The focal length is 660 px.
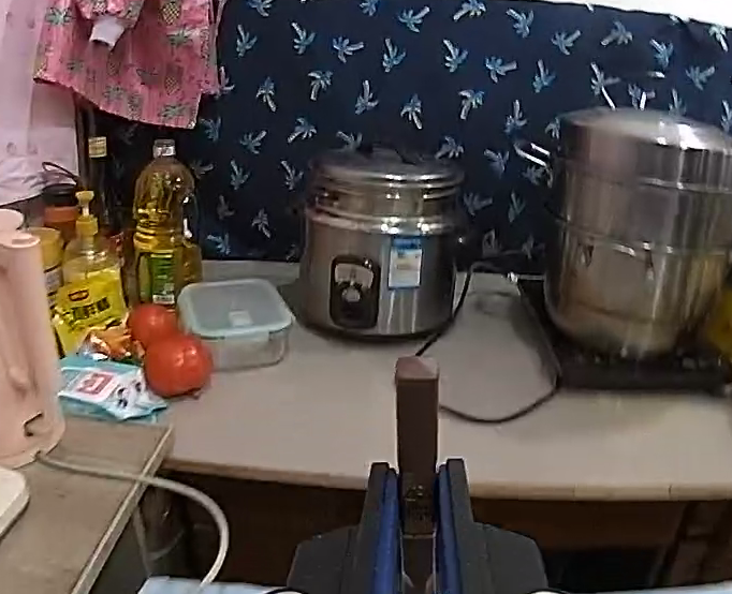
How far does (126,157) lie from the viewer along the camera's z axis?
3.750 ft

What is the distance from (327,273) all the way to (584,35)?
615mm

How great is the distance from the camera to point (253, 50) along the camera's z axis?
1117 millimetres

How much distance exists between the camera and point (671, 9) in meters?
1.118

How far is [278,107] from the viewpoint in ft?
3.792

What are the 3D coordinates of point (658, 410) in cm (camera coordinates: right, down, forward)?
(39.5, 15.4, 82.5)

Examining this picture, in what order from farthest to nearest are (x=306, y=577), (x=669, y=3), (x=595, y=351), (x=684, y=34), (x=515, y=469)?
(x=669, y=3) → (x=684, y=34) → (x=595, y=351) → (x=515, y=469) → (x=306, y=577)

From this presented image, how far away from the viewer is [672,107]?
107.5 centimetres

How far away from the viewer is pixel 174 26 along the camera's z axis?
99.6 centimetres

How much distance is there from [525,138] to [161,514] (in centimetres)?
86.2

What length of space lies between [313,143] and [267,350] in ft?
1.480

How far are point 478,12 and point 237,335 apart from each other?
67.6 centimetres

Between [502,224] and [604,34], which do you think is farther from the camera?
[502,224]

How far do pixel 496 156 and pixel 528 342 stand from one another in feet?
1.166

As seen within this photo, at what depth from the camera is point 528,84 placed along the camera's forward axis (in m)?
1.089

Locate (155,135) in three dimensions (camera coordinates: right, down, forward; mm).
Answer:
(-394, -299, 1160)

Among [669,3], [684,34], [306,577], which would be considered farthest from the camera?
[669,3]

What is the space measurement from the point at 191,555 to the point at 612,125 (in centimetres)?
84.7

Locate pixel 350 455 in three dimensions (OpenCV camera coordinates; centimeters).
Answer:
(-1.9, 17.6, 72.4)

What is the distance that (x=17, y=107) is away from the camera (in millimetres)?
936

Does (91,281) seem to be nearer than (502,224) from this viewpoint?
Yes

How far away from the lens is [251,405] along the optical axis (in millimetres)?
813

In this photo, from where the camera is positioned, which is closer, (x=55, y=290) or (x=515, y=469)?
(x=515, y=469)
